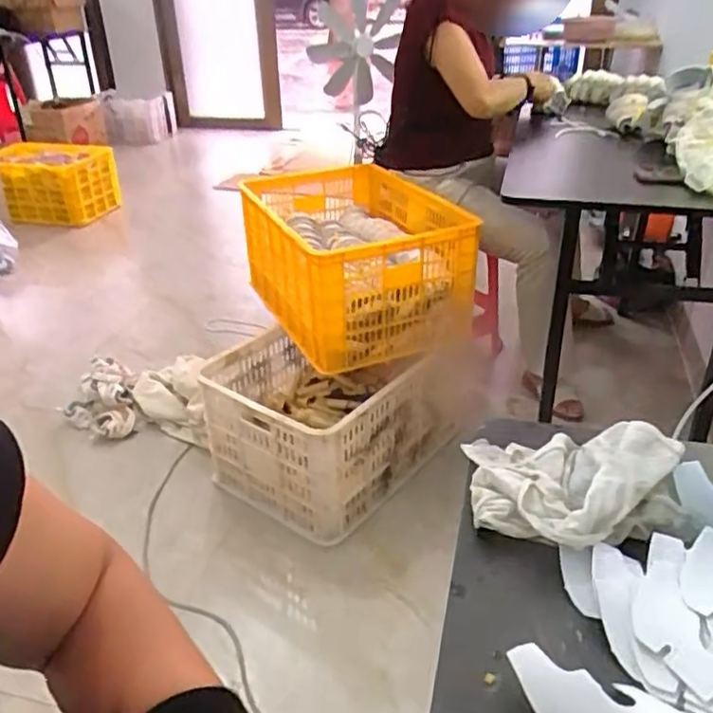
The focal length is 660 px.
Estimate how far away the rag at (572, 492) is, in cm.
50.9
